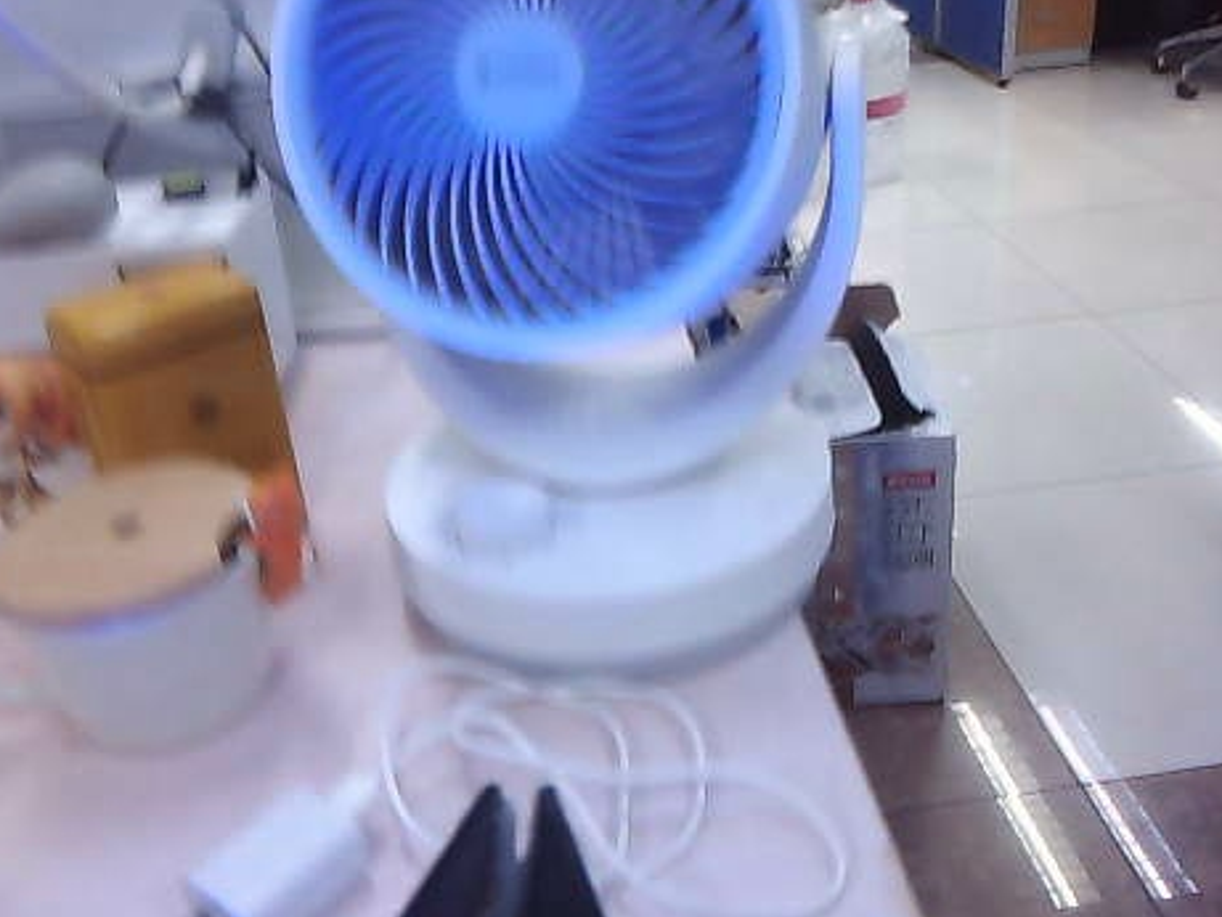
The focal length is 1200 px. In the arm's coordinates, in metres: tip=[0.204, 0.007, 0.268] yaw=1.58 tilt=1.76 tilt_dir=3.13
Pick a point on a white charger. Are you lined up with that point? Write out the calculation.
White charger: pixel (274, 870)
Going straight down, the gripper lands: below the image
Offset right in the image ≈ -0.131 m
Offset up in the image ≈ 0.224 m
Image right, in the arm's axes = (cos(yaw), sin(yaw)) = (cos(1.58), sin(1.58)) = (-0.009, 1.000)
Image up, in the arm's axes = (-sin(yaw), cos(yaw)) = (-1.000, -0.009)
Move = offset right × image right + offset up × image up = -0.131 × (-0.009, 1.000) + 0.224 × (-1.000, -0.009) = (-0.223, -0.133) m
Goal = tip + move = (0.204, 0.007) + (-0.223, -0.133) = (-0.019, -0.126) m
Length of the move = √((-0.223)² + (-0.133)²) = 0.260 m
Lined up (within 0.02 m)? 0.260 ≥ 0.02, so no
